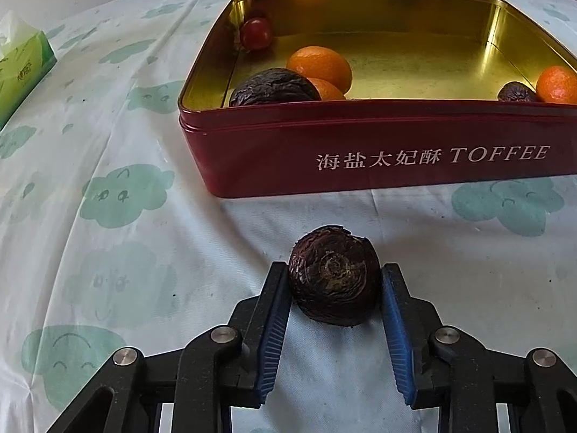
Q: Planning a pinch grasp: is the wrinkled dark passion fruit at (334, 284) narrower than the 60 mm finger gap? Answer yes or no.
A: yes
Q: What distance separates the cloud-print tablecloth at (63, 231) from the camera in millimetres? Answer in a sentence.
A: Looking through the camera, the cloud-print tablecloth at (63, 231) is about 140 mm away.
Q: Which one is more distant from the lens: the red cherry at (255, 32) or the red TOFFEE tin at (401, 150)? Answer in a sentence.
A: Looking at the red cherry at (255, 32) and the red TOFFEE tin at (401, 150), the one further back is the red cherry.
